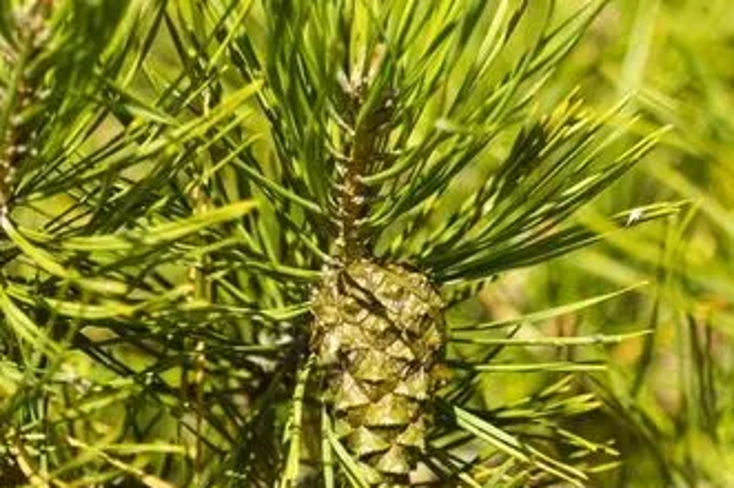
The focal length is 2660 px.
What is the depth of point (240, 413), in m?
0.543
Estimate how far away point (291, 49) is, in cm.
49.2
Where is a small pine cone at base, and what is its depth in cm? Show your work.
Pixel: (380, 360)
Endpoints: (371, 258), (391, 482)
Apparent span = sqrt((391 - 371)**2 + (482 - 258)**2) = 225 px
Actual span ~ 4.3 cm
Depth = focal length * actual span / apparent span = 2660 * 4.3 / 225 = 50.8 cm
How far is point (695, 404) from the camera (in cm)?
60.4
